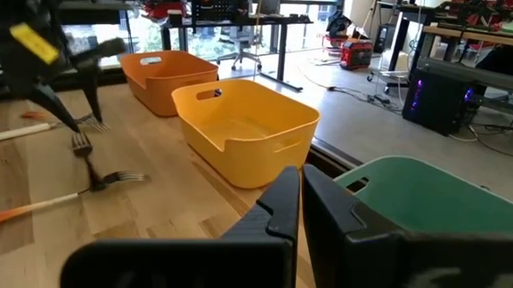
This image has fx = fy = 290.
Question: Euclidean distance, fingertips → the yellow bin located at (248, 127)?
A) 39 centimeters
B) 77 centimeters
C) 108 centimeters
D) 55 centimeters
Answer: A)

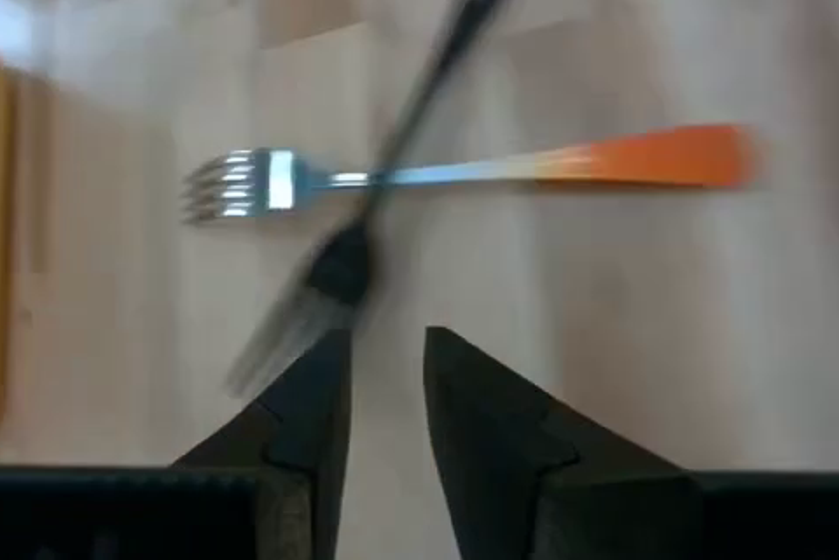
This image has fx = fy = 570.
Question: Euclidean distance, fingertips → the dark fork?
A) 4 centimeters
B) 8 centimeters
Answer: B)

